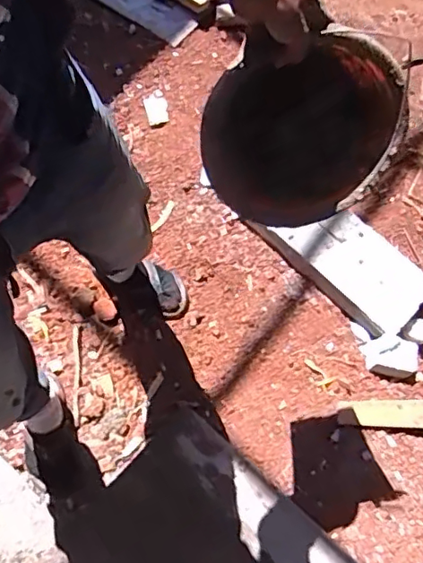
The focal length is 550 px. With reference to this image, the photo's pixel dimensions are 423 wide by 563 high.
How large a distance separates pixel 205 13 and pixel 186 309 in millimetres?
966

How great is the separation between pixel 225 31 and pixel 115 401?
1176mm

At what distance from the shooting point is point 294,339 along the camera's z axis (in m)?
1.365

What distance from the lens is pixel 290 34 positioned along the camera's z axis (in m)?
0.567

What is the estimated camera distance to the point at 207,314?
1.387 m

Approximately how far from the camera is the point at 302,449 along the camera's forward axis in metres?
1.276

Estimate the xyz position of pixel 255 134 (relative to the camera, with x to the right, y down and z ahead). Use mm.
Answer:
(59, -198, 738)

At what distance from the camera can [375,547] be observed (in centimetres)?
118.4

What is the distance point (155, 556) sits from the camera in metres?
1.149

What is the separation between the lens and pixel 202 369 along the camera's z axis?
1323 mm

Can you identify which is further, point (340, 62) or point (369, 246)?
point (369, 246)

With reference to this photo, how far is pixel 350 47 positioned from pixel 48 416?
1.000 metres

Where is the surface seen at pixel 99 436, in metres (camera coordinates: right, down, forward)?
(-0.255, 0.351, 1.251)

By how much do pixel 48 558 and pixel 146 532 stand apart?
202 millimetres

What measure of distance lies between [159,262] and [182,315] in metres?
0.166

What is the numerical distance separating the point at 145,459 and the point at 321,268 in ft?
2.042

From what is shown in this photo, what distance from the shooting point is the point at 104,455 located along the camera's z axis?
1.235m

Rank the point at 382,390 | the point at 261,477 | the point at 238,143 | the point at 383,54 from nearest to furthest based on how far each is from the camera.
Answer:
the point at 383,54 → the point at 238,143 → the point at 261,477 → the point at 382,390

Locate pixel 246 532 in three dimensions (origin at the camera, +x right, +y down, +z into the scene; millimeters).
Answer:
(72, 523, 1159)

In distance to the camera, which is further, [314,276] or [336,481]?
[314,276]

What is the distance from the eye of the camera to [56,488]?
1.195m

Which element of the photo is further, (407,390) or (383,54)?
(407,390)

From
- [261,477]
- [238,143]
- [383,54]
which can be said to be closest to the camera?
[383,54]
